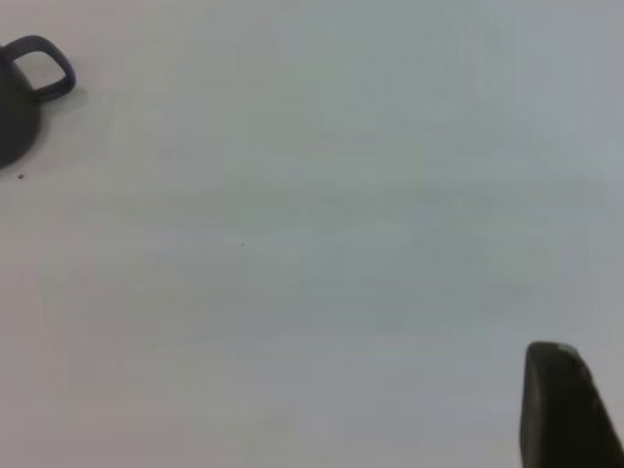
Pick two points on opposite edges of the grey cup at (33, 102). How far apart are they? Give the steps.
Actual size ≈ 8.4 cm
Opposite edges: (33, 35), (33, 144)
Size in pixels = 144 - 35 = 109 px
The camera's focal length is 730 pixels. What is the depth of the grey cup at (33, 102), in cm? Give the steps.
Depth = focal length × actual size / size in pixels = 730 × 8.4 / 109 = 56.3 cm
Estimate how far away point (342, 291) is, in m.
0.51
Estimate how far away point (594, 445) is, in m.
0.09
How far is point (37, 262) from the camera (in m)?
0.52
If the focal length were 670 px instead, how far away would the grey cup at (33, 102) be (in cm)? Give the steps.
Depth = focal length × actual size / size in pixels = 670 × 8.4 / 109 = 51.6 cm
